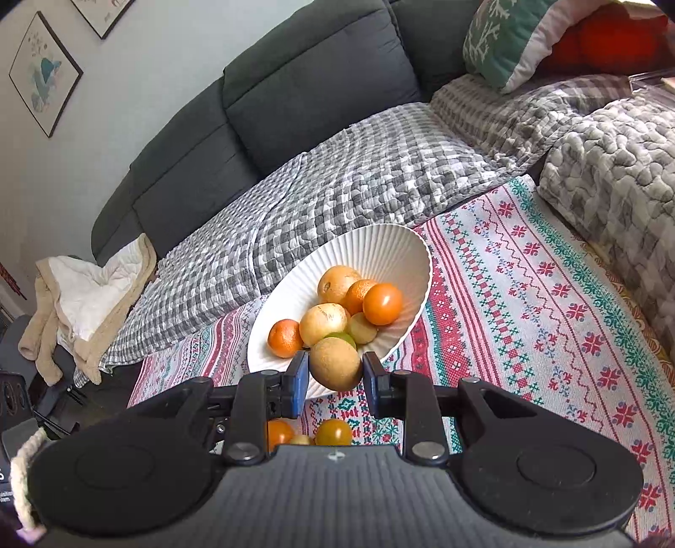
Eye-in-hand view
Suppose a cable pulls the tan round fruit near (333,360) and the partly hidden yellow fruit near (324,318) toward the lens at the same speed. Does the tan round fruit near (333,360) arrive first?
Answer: yes
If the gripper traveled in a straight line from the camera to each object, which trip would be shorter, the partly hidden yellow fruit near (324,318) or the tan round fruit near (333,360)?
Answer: the tan round fruit
